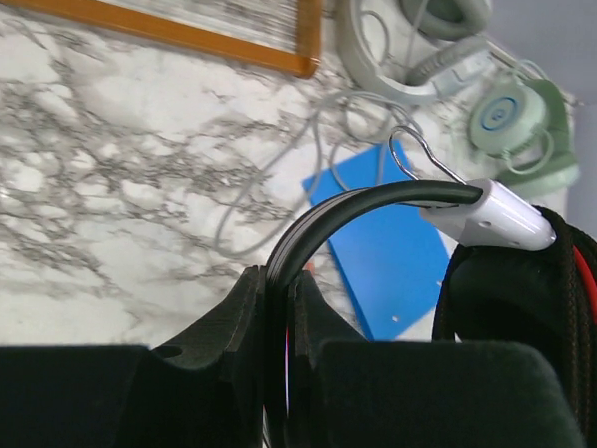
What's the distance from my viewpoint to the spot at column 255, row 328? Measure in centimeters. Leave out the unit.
8.7
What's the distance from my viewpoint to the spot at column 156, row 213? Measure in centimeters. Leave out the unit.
37.5
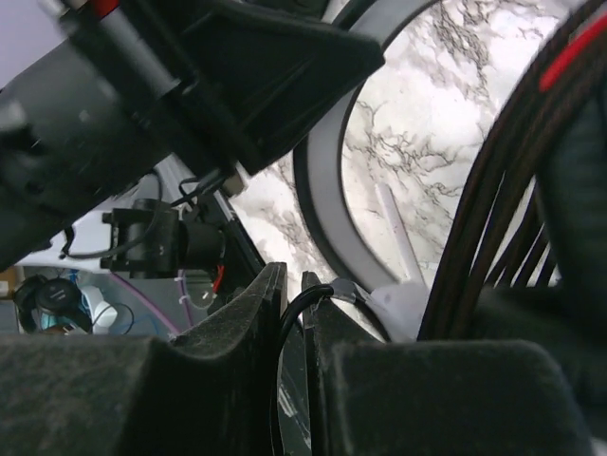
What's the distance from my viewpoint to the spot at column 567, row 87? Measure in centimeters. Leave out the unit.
9.1
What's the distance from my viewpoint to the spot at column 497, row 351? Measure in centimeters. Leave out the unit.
3.2
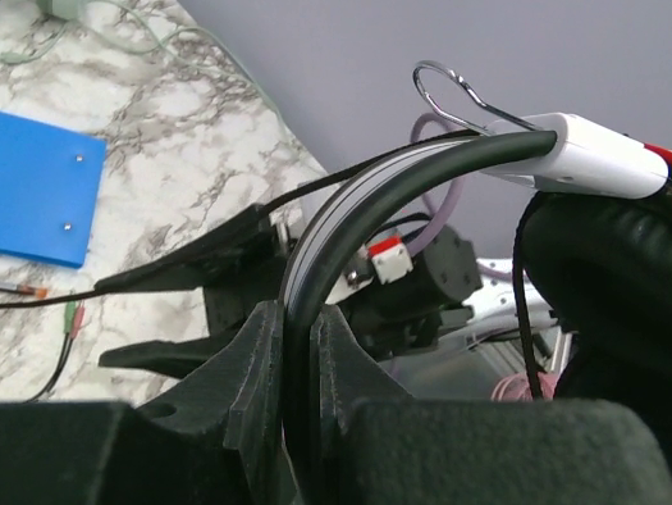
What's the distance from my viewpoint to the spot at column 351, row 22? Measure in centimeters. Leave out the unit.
72.2
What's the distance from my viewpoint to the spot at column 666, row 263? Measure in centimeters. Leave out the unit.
13.8
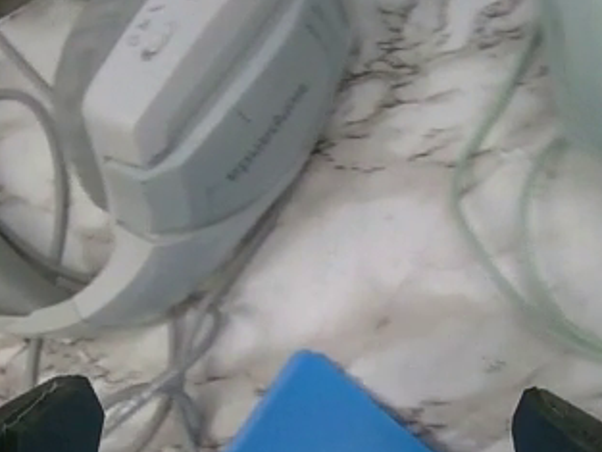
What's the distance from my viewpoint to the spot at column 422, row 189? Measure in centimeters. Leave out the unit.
27.6
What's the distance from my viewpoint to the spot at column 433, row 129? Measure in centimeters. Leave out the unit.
27.8
